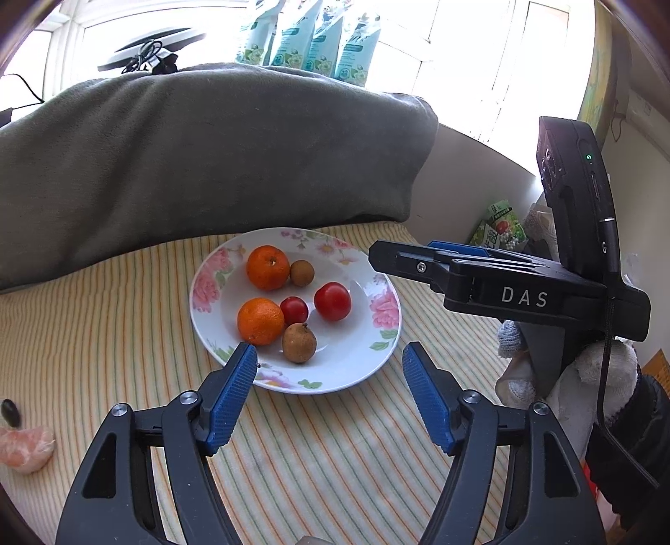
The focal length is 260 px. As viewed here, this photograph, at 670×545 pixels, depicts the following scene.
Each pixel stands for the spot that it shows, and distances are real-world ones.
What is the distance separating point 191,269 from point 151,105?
16.5 cm

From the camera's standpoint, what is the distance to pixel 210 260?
0.693 feet

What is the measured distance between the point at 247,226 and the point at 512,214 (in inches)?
24.63

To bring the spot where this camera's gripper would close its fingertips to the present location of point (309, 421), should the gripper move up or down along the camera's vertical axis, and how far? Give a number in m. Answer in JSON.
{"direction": "down", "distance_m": 0.065}

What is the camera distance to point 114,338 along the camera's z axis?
0.515 feet

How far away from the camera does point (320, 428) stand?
15.7 cm

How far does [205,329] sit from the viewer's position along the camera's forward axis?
16.5 centimetres

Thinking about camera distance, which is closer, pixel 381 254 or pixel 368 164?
pixel 381 254

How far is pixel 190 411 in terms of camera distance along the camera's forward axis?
0.065 metres

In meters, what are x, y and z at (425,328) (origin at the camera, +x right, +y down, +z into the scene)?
(0.098, 0.052, 0.249)

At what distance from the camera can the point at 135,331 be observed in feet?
0.559

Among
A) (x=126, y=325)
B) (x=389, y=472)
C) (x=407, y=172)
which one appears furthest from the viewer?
(x=407, y=172)

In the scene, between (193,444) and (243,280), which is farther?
(243,280)

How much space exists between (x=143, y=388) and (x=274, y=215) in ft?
0.744

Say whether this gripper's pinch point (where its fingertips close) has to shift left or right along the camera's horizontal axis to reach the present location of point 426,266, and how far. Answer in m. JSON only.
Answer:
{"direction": "right", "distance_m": 0.047}

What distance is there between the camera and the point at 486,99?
46.21 inches

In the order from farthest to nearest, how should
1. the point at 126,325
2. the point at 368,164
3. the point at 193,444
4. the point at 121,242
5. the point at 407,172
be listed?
the point at 407,172 > the point at 368,164 > the point at 121,242 > the point at 126,325 > the point at 193,444

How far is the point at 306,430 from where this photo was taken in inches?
6.07

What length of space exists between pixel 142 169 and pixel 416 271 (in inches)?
9.56

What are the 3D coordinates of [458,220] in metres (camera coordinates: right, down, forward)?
(0.298, -0.135, 0.536)

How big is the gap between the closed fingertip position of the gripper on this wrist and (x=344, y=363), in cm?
6.2

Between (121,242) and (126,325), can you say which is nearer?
(126,325)

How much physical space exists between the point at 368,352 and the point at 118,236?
0.885ft

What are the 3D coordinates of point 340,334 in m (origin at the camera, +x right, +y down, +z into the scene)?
(0.009, 0.048, 0.217)

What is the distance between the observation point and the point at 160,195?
20.4 cm

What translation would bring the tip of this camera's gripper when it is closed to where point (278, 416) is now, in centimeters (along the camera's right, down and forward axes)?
(-3.6, 6.1, 2.7)

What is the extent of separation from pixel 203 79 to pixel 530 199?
101.6 centimetres
